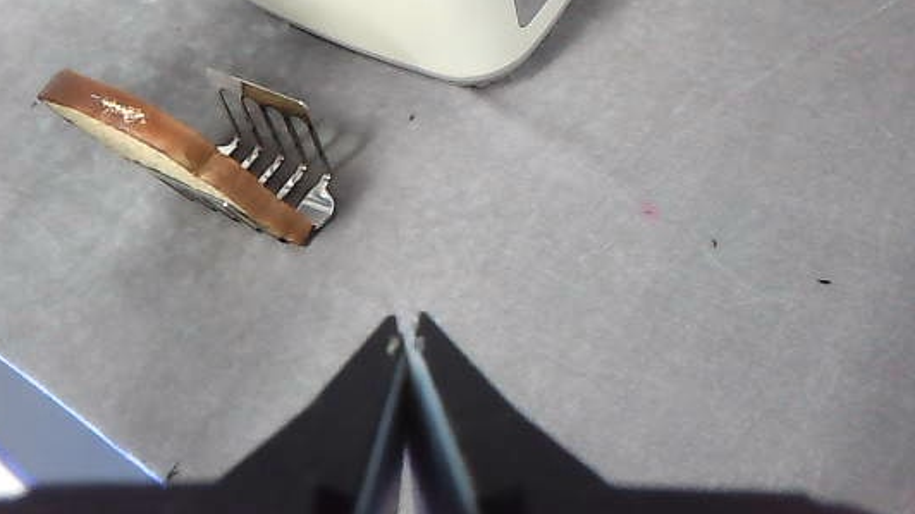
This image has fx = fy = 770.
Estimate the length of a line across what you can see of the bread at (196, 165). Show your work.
Real size ≈ 16.4 cm
Endpoints: (52, 78), (310, 234)
Size in the image = √((310 - 52)² + (234 - 78)²) = 301 px
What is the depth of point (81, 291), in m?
0.491
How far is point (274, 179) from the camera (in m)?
0.497
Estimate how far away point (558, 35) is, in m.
0.499
